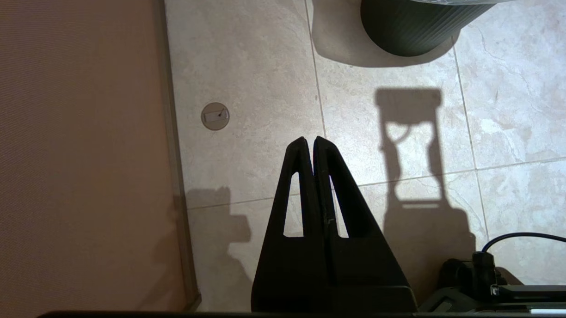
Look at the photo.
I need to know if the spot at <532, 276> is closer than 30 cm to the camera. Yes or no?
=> no
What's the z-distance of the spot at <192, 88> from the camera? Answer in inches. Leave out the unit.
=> 24.9
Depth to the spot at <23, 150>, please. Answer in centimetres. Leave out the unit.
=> 26.3
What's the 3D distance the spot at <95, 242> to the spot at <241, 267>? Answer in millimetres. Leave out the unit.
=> 315
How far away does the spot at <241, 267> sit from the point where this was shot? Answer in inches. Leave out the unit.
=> 23.7
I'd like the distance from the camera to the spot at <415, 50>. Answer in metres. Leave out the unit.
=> 0.613
